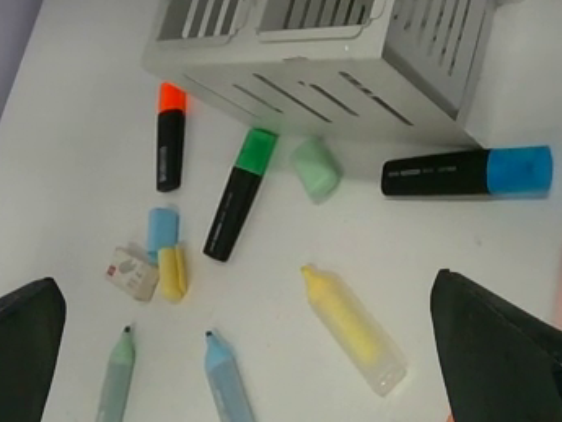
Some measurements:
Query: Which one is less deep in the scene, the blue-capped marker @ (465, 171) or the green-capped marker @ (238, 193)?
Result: The blue-capped marker, it seems.
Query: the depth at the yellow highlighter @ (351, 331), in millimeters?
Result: It's 401 mm away.
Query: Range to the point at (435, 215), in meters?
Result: It's roughly 0.401 m from the lens.
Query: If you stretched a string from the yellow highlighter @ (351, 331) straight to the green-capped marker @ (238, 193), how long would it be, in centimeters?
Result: 14.8 cm or so.
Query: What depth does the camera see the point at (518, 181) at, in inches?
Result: I'd estimate 14.2 in.
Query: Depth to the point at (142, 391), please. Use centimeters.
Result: Looks like 51.7 cm.
